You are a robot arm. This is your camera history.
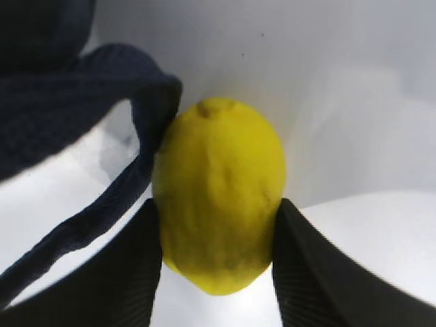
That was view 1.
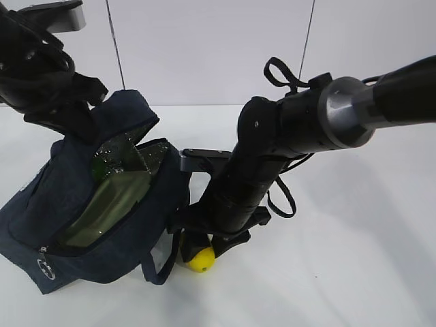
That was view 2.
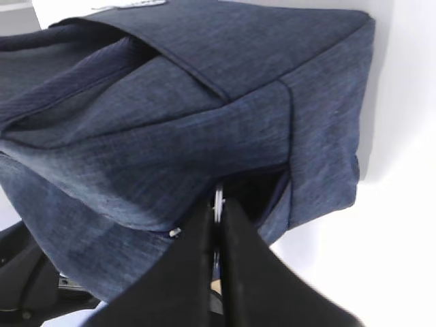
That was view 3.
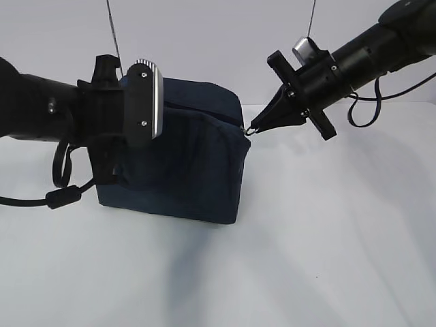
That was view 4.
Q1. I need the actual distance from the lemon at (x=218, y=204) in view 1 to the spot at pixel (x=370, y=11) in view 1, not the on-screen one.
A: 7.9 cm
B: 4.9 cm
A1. A

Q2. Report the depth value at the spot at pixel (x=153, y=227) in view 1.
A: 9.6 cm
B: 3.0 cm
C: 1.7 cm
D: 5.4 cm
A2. A

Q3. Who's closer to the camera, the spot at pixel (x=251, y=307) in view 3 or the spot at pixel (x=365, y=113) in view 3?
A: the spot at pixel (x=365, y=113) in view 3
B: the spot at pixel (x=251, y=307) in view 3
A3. B

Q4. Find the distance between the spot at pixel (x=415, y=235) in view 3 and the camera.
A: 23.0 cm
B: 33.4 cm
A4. A

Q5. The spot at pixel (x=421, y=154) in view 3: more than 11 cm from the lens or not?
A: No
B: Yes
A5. B

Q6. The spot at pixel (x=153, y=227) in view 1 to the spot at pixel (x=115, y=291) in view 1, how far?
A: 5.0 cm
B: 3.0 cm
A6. B

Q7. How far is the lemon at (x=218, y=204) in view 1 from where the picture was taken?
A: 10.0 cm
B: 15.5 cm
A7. A

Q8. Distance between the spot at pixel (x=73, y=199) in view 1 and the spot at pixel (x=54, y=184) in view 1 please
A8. 1.4 cm

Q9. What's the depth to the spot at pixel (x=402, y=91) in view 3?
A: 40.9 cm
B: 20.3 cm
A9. B

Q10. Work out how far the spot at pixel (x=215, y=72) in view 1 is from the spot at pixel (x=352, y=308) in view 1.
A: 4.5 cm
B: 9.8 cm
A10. B

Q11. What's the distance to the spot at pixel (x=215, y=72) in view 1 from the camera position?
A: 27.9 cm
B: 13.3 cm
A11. B

